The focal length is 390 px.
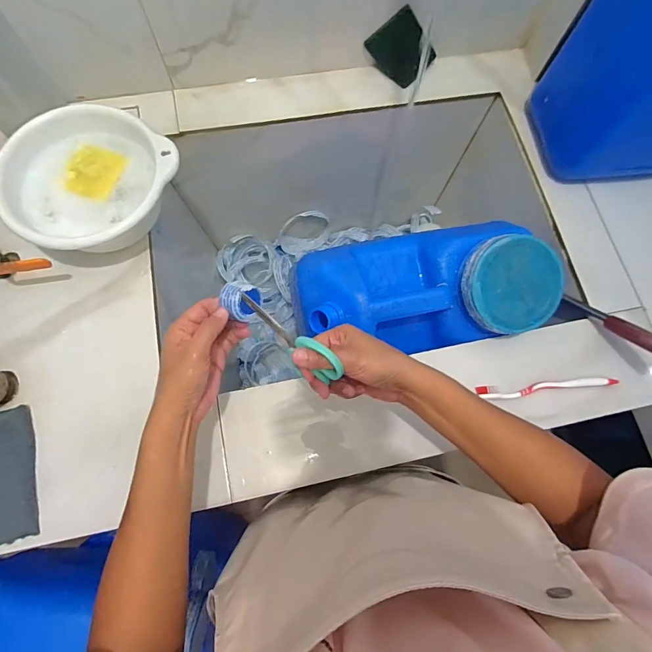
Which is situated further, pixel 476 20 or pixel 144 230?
pixel 476 20

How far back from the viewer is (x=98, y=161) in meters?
0.52

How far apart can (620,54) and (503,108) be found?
0.19 m

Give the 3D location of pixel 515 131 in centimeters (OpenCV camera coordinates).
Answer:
(31.0, -31.7, 63.0)

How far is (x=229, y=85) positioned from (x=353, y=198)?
340 millimetres

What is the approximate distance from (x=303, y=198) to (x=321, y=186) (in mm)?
46

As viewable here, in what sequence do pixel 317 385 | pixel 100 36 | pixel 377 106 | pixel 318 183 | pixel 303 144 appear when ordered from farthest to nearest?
pixel 318 183
pixel 303 144
pixel 377 106
pixel 100 36
pixel 317 385

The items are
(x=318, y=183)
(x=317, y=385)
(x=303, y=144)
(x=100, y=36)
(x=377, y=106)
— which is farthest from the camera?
(x=318, y=183)

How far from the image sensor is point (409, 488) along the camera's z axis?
381 millimetres

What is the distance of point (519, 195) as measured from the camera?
0.64 m

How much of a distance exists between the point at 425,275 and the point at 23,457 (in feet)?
1.78

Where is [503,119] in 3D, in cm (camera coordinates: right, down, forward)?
(29.8, -34.6, 64.6)

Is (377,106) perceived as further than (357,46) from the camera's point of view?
Yes

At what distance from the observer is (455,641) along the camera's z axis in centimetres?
20.1

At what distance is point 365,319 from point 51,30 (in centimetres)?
56.4

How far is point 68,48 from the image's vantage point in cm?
53.6

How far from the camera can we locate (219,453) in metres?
0.47

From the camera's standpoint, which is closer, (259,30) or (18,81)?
(18,81)

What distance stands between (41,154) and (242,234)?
0.40 meters

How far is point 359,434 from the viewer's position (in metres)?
0.51

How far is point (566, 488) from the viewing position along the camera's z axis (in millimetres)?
335

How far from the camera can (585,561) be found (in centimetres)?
23.1

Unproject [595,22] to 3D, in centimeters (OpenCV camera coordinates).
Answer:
(33.4, -37.7, 47.8)
